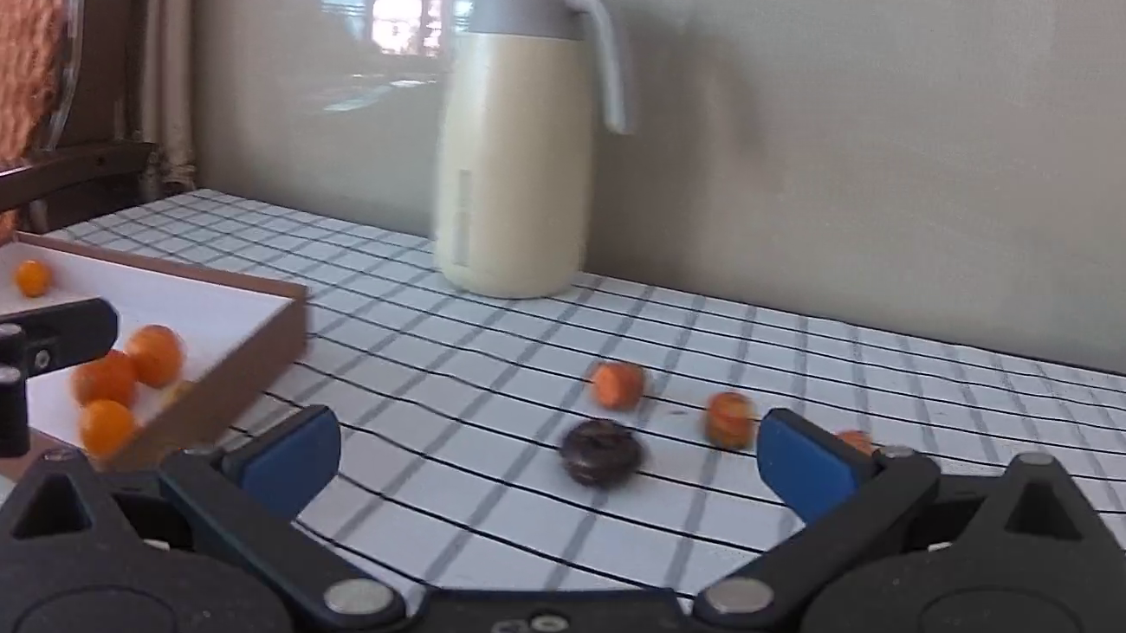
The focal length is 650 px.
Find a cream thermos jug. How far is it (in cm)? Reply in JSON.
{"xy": [520, 136], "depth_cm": 50.1}
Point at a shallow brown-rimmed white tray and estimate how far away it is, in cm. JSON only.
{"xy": [229, 318], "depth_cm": 41.9}
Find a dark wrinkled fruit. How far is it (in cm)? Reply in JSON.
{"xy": [602, 452], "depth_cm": 31.1}
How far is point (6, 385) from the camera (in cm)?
10.0
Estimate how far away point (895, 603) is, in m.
0.051
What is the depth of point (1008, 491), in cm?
6.8
